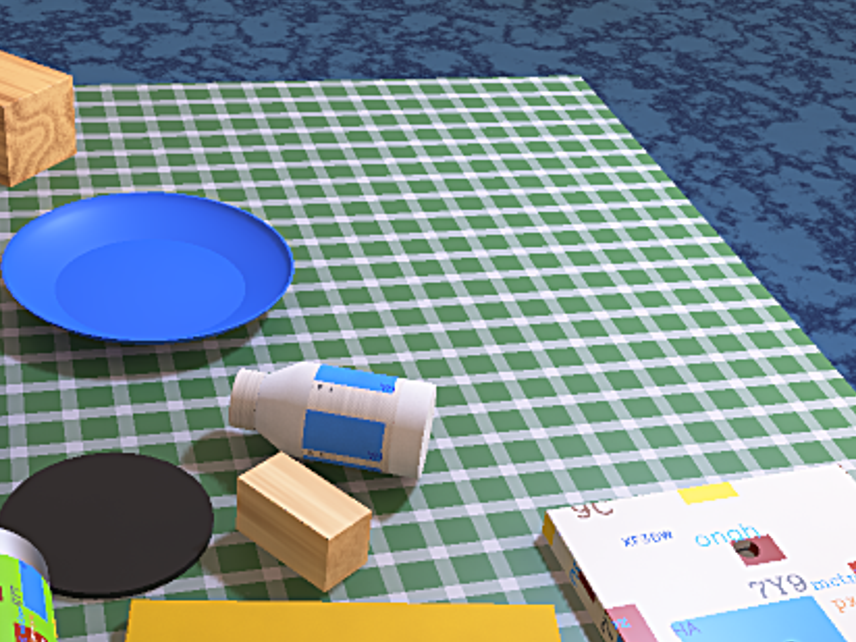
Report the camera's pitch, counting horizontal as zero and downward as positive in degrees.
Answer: 33
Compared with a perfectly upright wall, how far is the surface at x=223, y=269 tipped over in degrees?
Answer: 88
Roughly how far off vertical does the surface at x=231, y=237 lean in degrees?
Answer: 61
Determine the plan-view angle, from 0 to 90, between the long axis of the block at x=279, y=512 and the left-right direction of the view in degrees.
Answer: 41
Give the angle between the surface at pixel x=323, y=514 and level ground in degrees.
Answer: 0
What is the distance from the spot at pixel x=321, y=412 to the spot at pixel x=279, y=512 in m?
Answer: 0.065
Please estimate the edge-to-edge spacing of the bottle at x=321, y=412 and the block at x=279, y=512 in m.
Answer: 0.021
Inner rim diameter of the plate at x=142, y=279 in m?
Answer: 0.163
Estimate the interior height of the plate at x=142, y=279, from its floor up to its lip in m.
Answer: 0.018
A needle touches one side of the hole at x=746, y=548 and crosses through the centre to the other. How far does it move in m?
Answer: 0.013
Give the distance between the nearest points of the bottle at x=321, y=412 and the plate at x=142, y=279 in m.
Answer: 0.051
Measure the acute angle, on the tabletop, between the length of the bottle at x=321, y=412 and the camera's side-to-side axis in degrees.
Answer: 9
